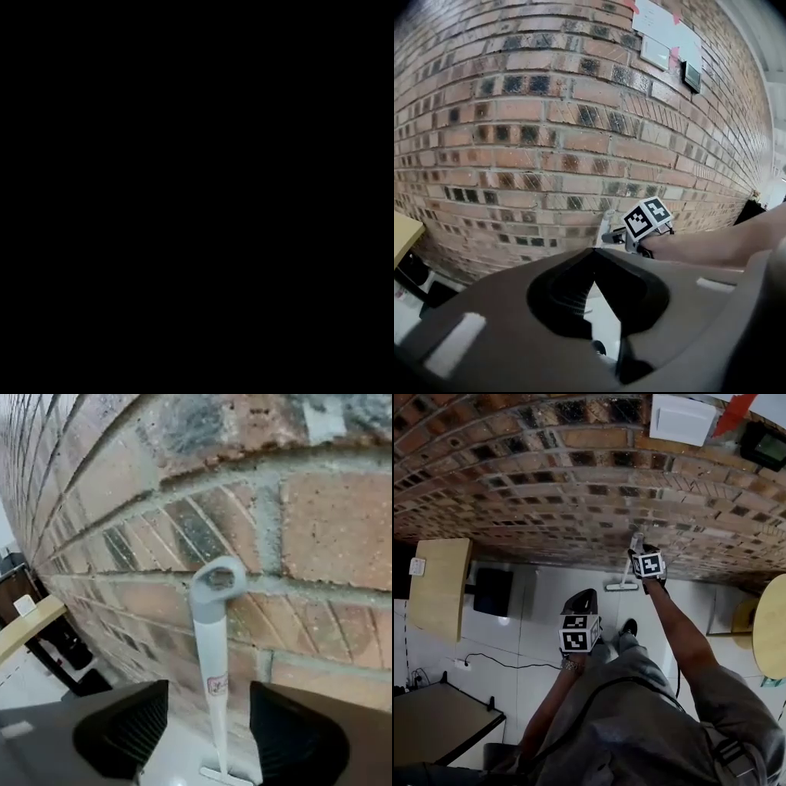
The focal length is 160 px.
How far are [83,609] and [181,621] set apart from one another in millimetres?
427

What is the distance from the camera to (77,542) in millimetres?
218

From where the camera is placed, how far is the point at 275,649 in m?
0.11

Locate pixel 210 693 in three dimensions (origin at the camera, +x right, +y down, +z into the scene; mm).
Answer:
(12, 91, 127)

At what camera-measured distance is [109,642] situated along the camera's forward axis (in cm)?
47.3

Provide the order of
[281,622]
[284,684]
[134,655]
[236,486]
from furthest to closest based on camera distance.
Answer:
[134,655] > [284,684] > [281,622] > [236,486]

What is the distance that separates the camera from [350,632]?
0.230ft

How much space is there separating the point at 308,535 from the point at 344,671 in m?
0.10

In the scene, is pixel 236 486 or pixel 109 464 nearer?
pixel 236 486

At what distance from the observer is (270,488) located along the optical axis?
6.3cm

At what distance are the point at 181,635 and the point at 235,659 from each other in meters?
0.06

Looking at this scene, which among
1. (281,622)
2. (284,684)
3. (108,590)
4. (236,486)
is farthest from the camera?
(108,590)

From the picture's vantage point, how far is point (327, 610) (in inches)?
2.92

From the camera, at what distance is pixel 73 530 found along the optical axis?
20.6 cm

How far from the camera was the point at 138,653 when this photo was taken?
1.080 feet

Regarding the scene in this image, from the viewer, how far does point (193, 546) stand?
106 millimetres

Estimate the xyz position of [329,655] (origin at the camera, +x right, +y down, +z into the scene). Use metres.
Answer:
(0.090, 0.044, 0.085)

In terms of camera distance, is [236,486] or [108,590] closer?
[236,486]

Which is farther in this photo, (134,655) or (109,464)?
(134,655)

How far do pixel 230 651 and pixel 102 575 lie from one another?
0.20 metres

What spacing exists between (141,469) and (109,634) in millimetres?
415

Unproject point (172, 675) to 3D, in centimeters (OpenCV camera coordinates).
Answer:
(-4.4, 15.8, 27.9)

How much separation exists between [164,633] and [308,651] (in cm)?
15.8
